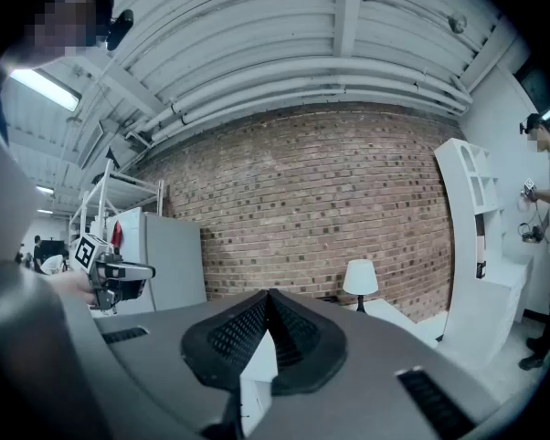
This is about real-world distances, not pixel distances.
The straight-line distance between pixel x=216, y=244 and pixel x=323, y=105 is 167.0 cm.
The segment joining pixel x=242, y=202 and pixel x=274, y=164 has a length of 41.0 cm.
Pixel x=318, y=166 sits 104.3 cm from the camera.
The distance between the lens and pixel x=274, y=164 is 110.4 cm.
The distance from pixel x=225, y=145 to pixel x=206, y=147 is 22.4 cm.
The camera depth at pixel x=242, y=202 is 111.4 cm.
